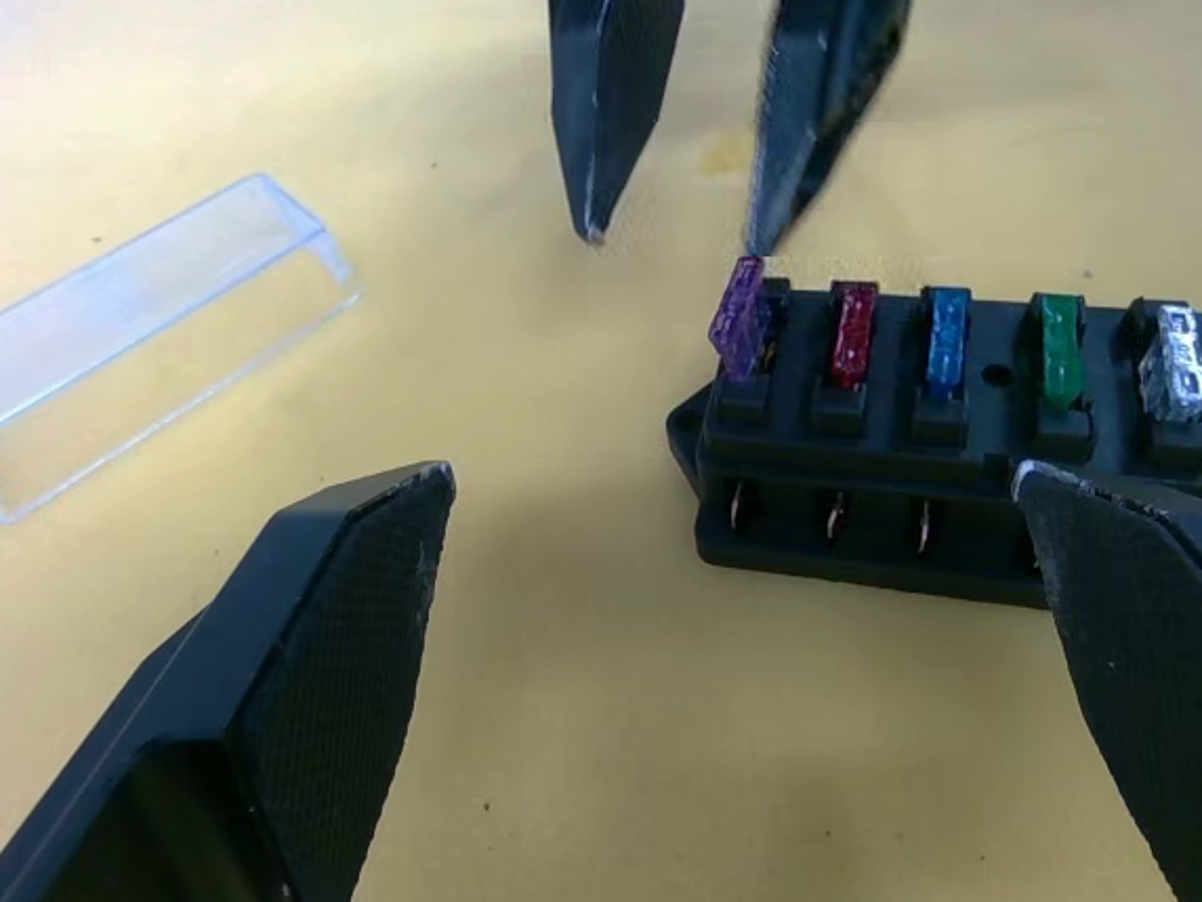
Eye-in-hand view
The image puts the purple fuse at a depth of 5.3 inches.
